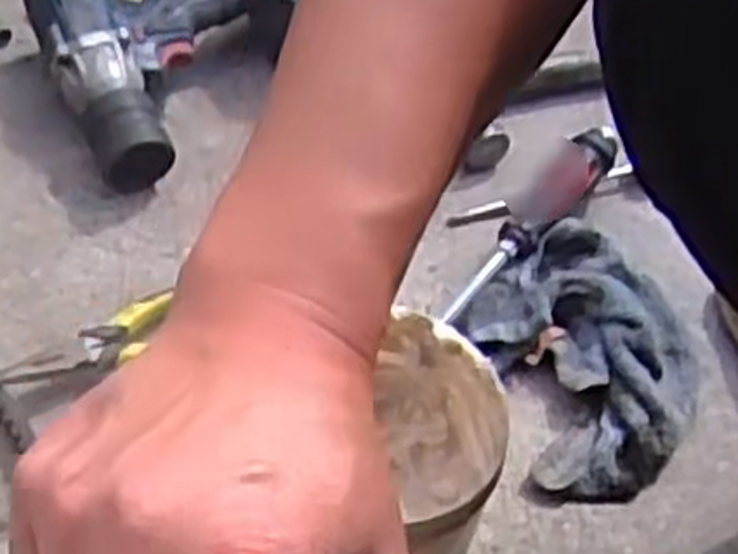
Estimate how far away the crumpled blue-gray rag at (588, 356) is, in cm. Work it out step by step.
Edges: (531, 237), (653, 484)
Physical size ~ 15.7 cm
Size in pixels = sqrt((653 - 531)**2 + (484 - 237)**2) = 275 px
Focal length ~ 1220 px
Distance from the camera = focal length * physical size / size in pixels = 1220 * 15.7 / 275 = 69.7 cm
